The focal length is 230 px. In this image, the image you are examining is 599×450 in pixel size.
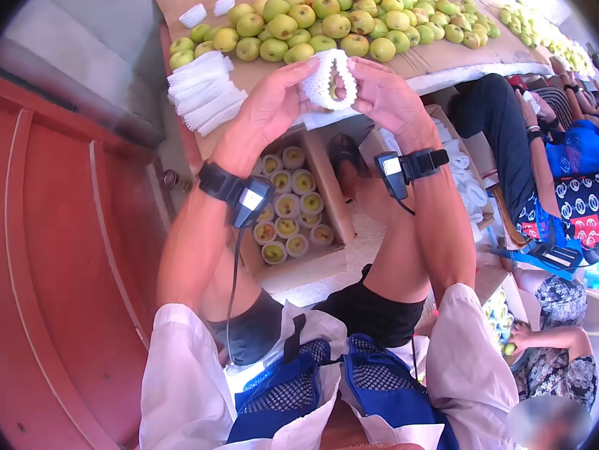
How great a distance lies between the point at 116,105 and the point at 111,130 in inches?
3.92

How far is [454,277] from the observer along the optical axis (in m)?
0.273

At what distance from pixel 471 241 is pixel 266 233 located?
61.0 centimetres

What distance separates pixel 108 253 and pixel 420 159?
69.7cm

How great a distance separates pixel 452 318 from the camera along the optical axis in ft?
0.755

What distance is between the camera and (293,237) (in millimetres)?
775

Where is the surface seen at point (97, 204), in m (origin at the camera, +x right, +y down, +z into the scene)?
(-0.553, -0.063, 0.457)

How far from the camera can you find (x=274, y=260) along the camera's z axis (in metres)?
0.751

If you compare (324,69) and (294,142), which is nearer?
(324,69)

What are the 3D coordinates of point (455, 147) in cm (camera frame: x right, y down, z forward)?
(47.4, -24.1, 56.1)

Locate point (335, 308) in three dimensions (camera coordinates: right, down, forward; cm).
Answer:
(8.0, 18.4, 48.5)

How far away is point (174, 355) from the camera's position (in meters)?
0.194

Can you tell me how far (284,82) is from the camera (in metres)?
0.236

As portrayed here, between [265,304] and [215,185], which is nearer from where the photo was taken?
[215,185]

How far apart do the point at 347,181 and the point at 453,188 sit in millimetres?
439

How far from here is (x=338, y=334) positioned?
443mm

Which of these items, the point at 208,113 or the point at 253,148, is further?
the point at 208,113

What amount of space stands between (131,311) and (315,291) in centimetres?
60.6

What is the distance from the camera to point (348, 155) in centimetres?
79.0

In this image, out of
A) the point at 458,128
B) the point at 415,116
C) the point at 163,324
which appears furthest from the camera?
the point at 458,128

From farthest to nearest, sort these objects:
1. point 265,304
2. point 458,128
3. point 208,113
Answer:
1. point 458,128
2. point 265,304
3. point 208,113

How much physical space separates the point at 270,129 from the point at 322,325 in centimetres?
38.1

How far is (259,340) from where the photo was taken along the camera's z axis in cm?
40.7
